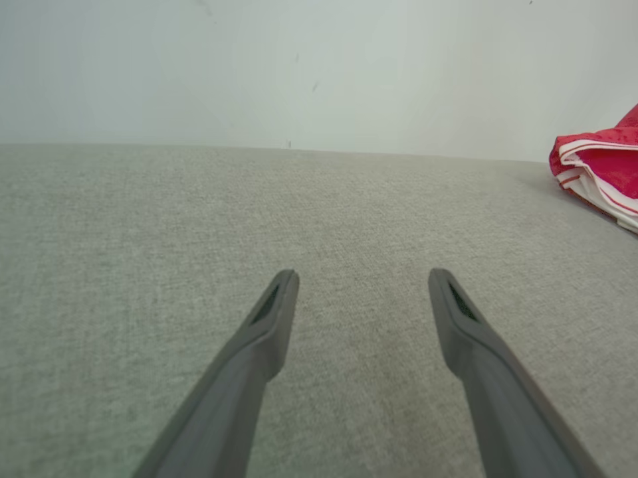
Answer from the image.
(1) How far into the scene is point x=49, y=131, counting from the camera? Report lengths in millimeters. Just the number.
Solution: 427
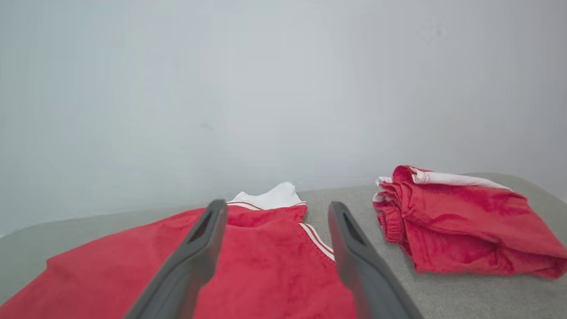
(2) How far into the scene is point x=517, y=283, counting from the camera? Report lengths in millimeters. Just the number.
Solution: 224
